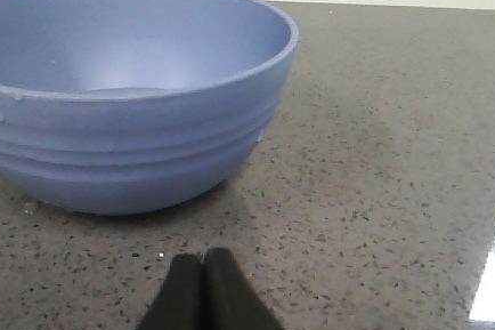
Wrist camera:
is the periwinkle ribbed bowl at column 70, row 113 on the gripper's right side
No
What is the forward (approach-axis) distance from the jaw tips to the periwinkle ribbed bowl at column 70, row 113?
6.5 cm
